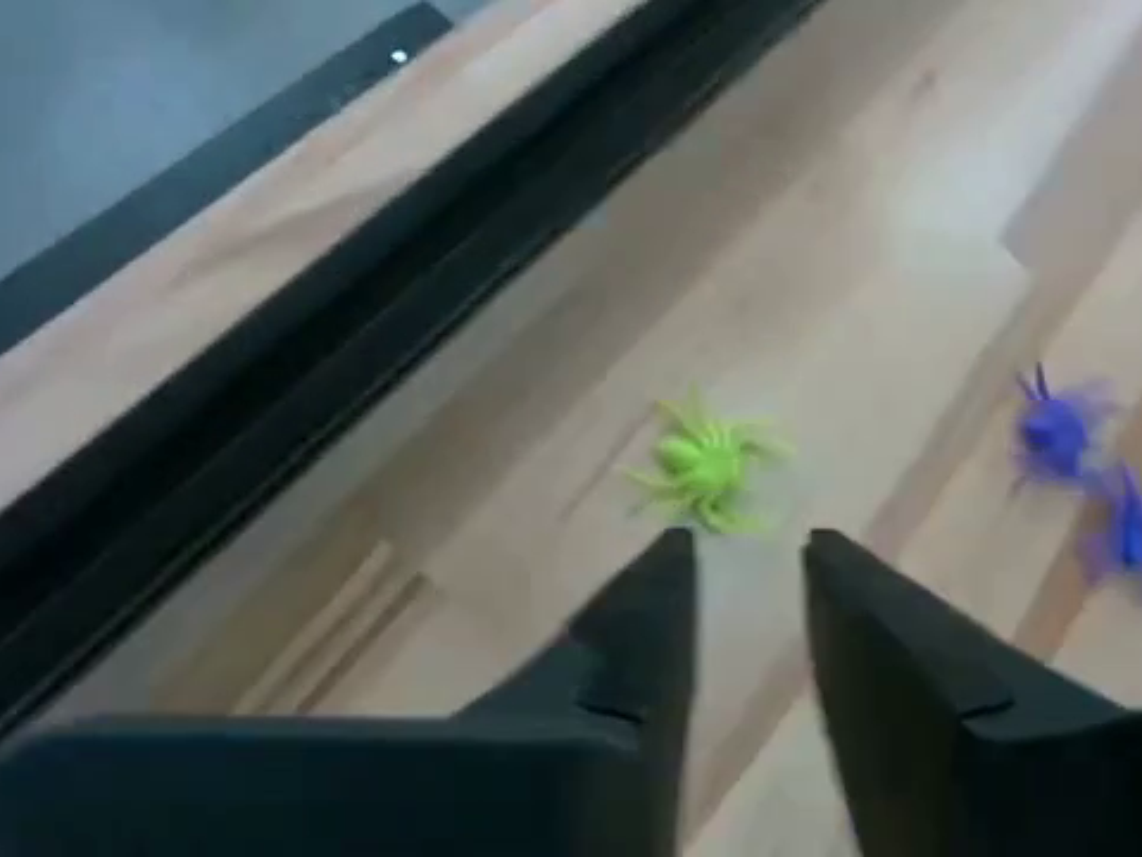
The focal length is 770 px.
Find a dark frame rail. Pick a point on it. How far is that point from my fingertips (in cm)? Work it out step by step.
Where the fingertips would meet: at (759, 569), depth ≈ 11.0 cm
Dark frame rail: at (400, 313), depth ≈ 13.1 cm
Ahead = object depth − fingertip depth = 13.1 − 11.0 = 2.1 cm
Right of the fingertips ≈ -5.9 cm
Down from the fingertips ≈ -4.0 cm
Distance = √(ahead² + right² + down²) = √(2.1² + (-5.9)² + (-4.0)²) = 7.4 cm
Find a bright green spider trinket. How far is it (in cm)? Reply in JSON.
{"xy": [707, 465], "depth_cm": 15.4}
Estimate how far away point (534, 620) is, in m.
0.138
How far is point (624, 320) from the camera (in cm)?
15.4
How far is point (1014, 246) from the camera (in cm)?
18.9
